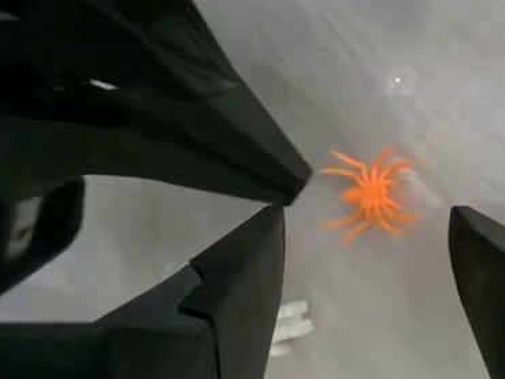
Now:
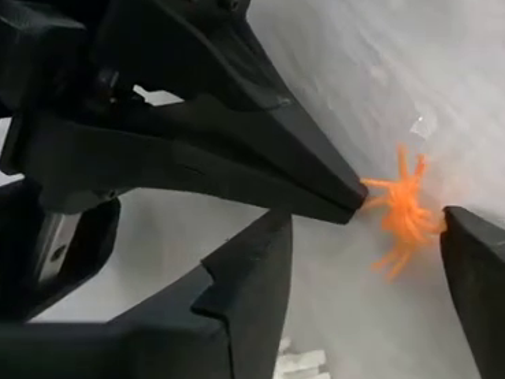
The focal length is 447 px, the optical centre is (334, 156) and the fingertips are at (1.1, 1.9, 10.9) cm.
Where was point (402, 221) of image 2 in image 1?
[375, 193]
